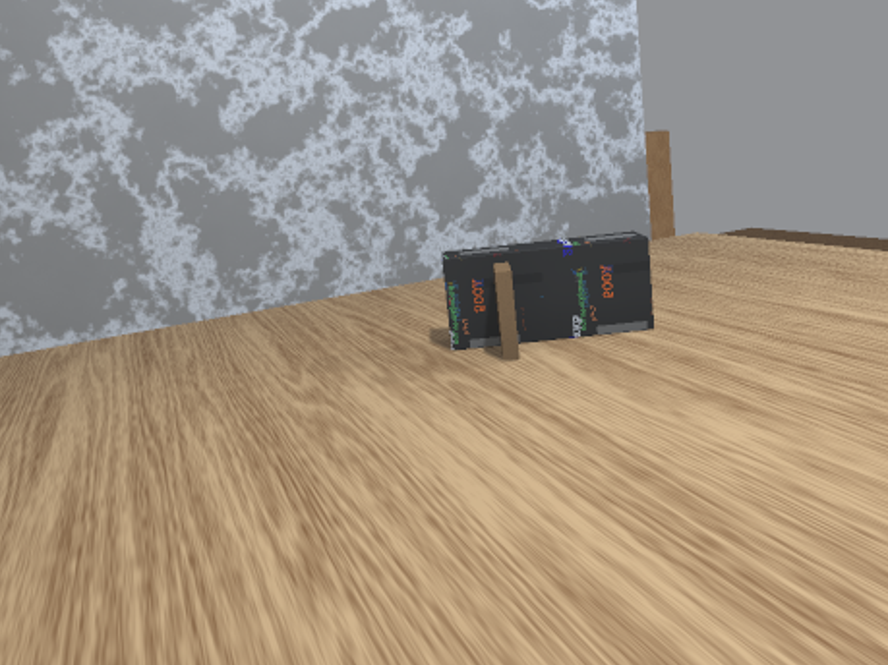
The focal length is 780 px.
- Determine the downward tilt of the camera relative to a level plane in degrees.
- 14 deg
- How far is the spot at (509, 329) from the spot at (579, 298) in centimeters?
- 8.1 cm
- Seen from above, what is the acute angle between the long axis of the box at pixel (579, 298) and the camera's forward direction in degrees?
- 90 deg
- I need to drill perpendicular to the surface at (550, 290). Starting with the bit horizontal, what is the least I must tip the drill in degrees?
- 0 deg
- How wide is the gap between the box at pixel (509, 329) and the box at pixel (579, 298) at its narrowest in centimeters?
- 0.8 cm
